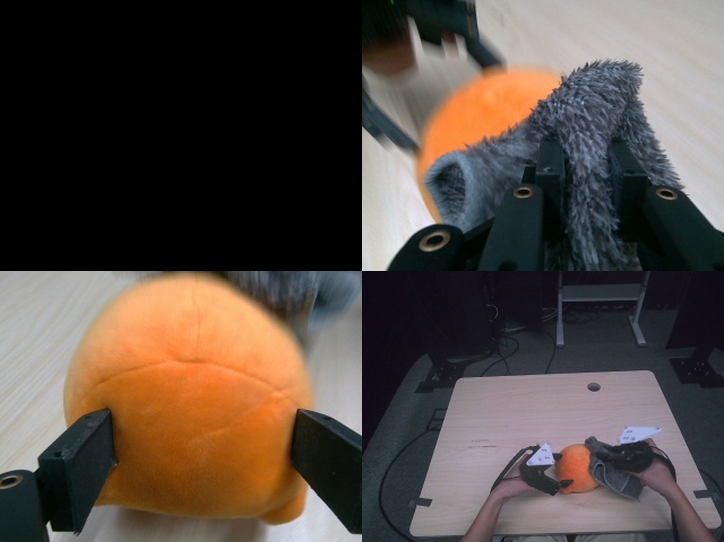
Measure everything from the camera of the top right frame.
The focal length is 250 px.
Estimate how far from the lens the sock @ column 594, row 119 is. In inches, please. about 3.4 in
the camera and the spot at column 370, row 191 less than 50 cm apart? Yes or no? yes
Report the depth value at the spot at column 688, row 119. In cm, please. about 23.8 cm
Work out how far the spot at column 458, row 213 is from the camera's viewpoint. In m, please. about 0.097 m
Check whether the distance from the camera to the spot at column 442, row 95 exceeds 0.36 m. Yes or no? no
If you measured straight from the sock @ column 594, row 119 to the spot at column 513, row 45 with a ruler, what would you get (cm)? about 27.5 cm
